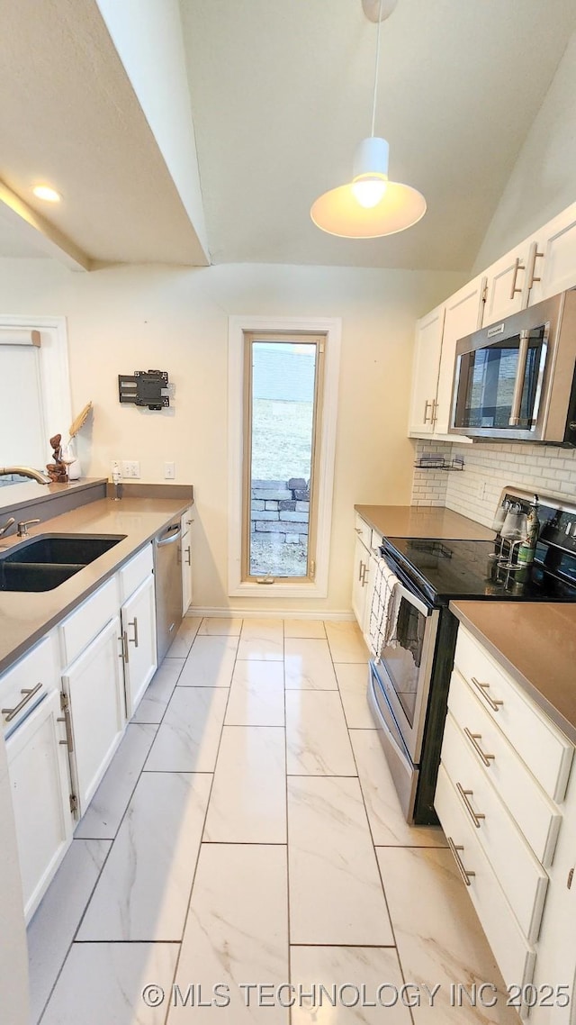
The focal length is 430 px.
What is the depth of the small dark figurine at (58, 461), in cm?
270.9
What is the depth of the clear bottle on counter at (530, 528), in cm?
168.3
